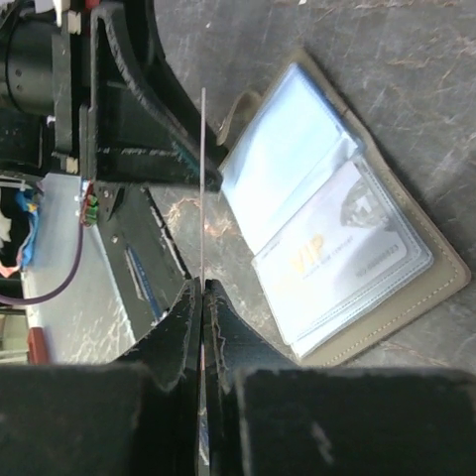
**Question:** For a 100 mm opening, is the silvery-white rectangular credit card located at (345, 253) narrow enough?
**Answer:** Yes

**Question:** depth of the silvery-white rectangular credit card located at (345, 253)
No need to be exact.
**Answer:** 205 mm

